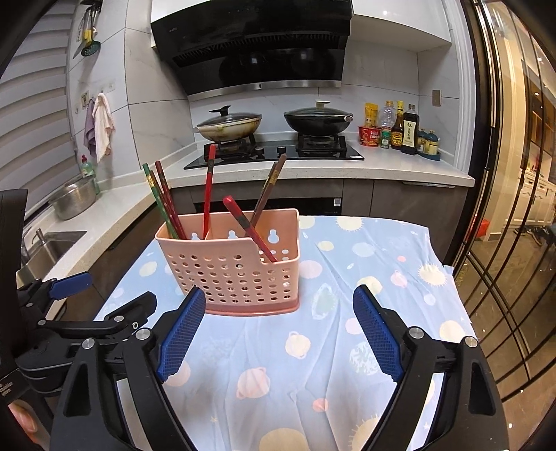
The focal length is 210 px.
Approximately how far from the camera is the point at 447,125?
0.745 metres

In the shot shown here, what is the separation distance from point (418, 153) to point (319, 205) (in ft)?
2.193

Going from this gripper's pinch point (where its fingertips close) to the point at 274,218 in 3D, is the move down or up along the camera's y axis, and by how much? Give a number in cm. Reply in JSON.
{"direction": "up", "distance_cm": 5.6}

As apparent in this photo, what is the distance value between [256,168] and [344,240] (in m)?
0.440

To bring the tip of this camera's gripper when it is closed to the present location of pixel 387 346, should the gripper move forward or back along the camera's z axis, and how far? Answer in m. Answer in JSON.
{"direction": "back", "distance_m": 0.056}

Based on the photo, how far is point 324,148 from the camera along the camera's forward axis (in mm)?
881

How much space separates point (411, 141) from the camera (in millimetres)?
860

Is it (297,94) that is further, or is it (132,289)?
(297,94)

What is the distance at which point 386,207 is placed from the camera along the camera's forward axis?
779 millimetres

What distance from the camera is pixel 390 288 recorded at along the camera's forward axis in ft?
1.086

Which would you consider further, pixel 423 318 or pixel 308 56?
pixel 308 56

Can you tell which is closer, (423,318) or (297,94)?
(423,318)

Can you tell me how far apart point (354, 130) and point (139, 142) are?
3.780 feet

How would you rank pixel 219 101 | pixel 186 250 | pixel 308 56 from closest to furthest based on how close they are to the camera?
1. pixel 186 250
2. pixel 308 56
3. pixel 219 101

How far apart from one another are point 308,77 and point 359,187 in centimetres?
70.3

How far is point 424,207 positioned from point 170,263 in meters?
0.921

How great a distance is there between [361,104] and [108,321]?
1.376 metres

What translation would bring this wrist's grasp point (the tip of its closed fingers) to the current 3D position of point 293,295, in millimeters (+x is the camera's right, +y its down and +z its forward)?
(19, 54, 174)

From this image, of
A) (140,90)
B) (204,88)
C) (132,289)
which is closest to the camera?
(132,289)

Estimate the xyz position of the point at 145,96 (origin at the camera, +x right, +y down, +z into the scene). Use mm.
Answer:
(-600, -612, 677)

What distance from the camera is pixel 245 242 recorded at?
0.236 metres

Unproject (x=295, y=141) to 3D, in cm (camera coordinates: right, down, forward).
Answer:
(8.8, -51.1, 111.9)

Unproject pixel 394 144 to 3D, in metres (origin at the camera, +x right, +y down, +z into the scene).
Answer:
(0.619, -0.482, 0.973)

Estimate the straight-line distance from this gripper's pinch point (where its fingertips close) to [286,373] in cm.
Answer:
17.4

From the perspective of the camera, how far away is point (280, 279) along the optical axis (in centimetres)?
27.7

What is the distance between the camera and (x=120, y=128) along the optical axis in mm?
642

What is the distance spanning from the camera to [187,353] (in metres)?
0.253
